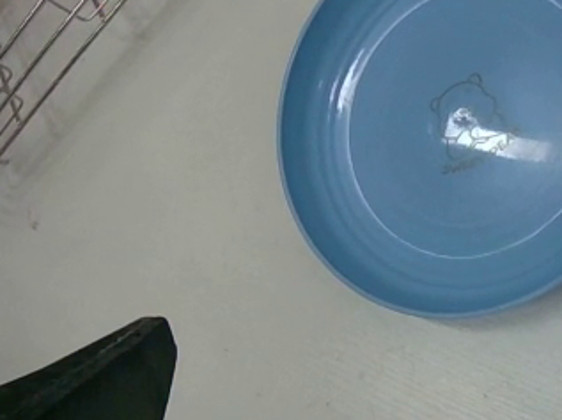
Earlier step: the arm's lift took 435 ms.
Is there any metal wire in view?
Yes, at the top left.
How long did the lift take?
The lift took 435 ms.
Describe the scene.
A shiny blue plate with a faint cartoon drawing sits on a pale surface at the right, partly out of frame. Part of a metal wire rack shows at the top left, and a dark gripper finger reaches in from the bottom left.
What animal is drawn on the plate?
Bear
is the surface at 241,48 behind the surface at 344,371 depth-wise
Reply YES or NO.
YES
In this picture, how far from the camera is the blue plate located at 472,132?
roughly 33.6 centimetres
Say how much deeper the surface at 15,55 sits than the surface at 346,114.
roughly 20.3 centimetres
